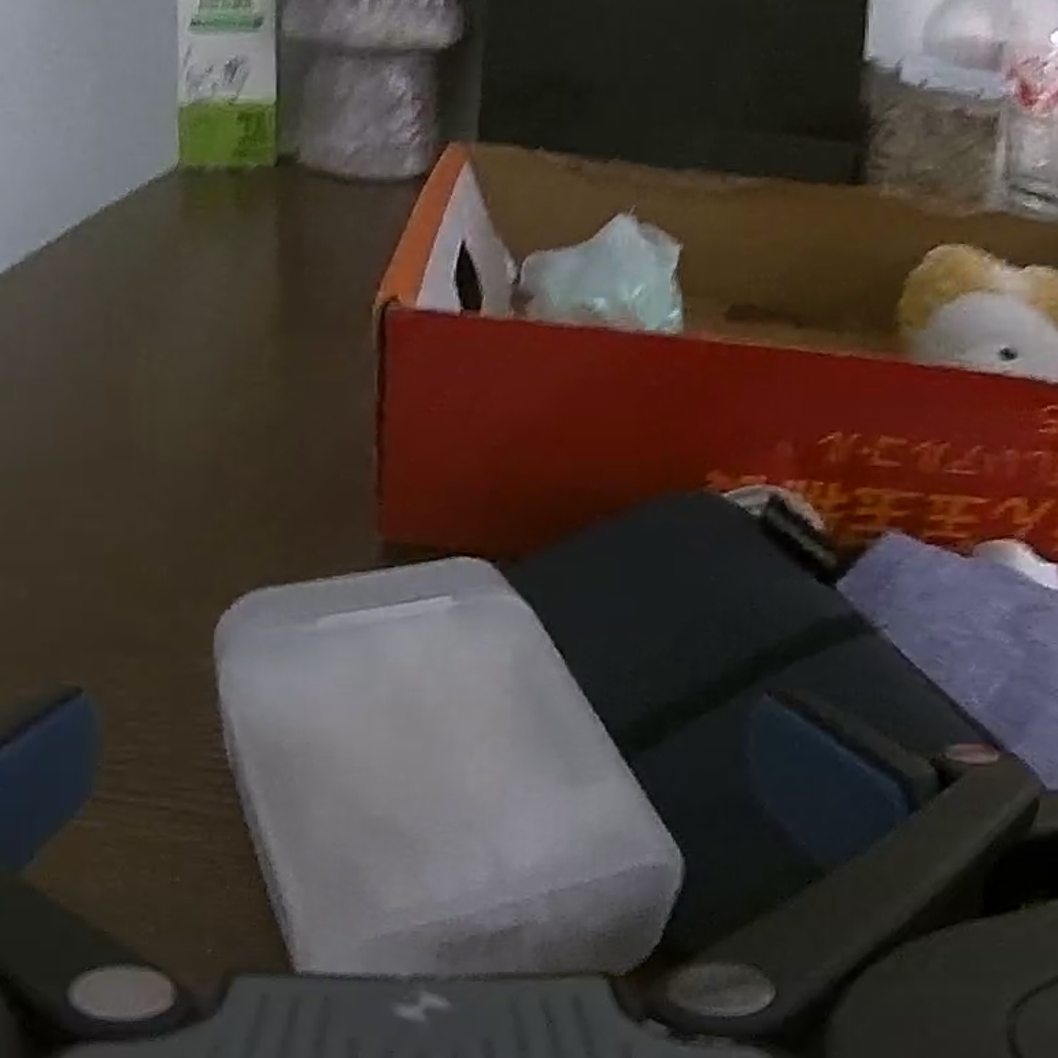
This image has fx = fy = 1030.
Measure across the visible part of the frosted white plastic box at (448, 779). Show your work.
True size ≈ 6.4 cm
Edges: (245, 811), (619, 753)
Size in pixels = √((619 − 245)² + (811 − 753)²) = 378 px
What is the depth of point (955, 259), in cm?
39.3
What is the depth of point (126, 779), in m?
0.211
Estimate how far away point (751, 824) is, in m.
0.166
